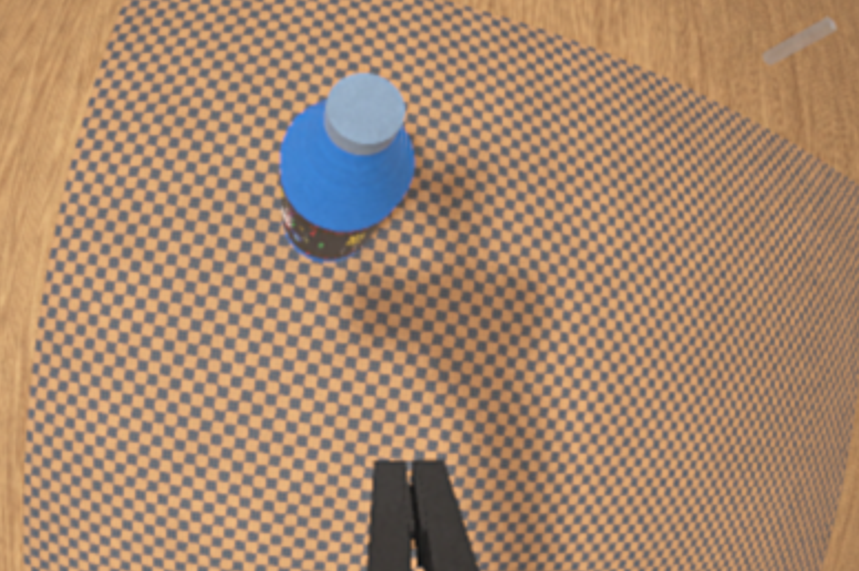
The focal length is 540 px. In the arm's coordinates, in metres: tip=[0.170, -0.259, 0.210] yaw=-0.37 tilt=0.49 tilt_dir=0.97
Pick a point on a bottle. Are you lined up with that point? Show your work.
Bottle: pixel (342, 173)
Spot straight below the gripper: (319, 375)
Offset right in the picture: about 0.000 m
Offset up in the picture: about 0.097 m
Picture right, in the arm's axes = (cos(yaw), sin(yaw)) = (cos(-0.37), sin(-0.37)) = (0.932, -0.362)
Picture up, in the arm's axes = (-sin(yaw), cos(yaw)) = (0.362, 0.932)
Move = offset right * picture right + offset up * picture up = 0.000 * (0.932, -0.362) + 0.097 * (0.362, 0.932) = (0.035, 0.090) m
Goal = tip + move = (0.170, -0.259) + (0.035, 0.090) = (0.205, -0.169) m
Distance to move = sqrt(0.035^2 + 0.090^2) = 0.097 m
Lined up (within 0.02 m)? 0.097 >= 0.02, so no
